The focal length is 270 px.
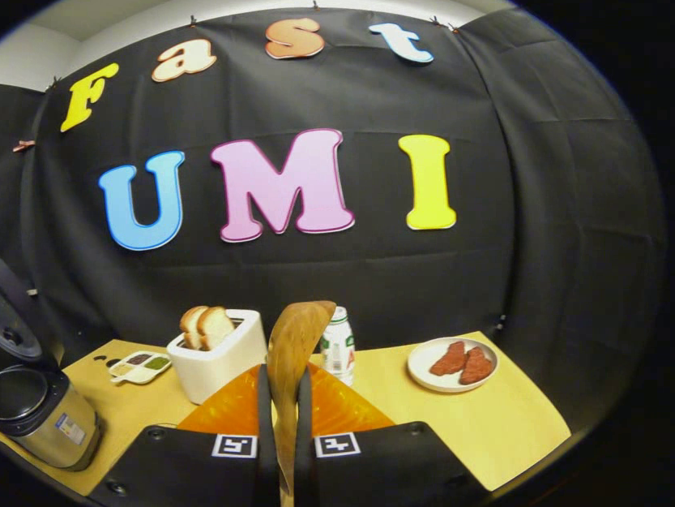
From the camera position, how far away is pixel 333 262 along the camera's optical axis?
695 millimetres

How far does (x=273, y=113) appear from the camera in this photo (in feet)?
2.051

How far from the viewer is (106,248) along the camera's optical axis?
0.568 metres

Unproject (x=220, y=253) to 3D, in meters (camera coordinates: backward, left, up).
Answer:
(-0.649, 0.312, -0.001)

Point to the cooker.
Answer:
(39, 413)

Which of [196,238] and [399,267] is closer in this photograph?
[196,238]

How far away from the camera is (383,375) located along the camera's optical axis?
511 millimetres

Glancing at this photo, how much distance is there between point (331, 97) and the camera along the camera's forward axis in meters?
0.643

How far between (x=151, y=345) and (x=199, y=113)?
0.829 m

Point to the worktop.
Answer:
(493, 431)

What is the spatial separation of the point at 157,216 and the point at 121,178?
0.670 ft

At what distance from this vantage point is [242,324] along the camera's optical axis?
0.474 m

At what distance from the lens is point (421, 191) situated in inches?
27.76

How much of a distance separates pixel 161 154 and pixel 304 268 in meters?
0.568

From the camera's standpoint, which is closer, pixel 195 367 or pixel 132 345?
pixel 195 367

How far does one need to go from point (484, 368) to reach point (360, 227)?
50.1 cm

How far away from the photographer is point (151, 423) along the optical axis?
285mm

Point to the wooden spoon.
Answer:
(292, 349)

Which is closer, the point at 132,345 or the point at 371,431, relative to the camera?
the point at 371,431

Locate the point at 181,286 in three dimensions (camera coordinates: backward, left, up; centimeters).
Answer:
(-63.8, 44.0, -11.2)
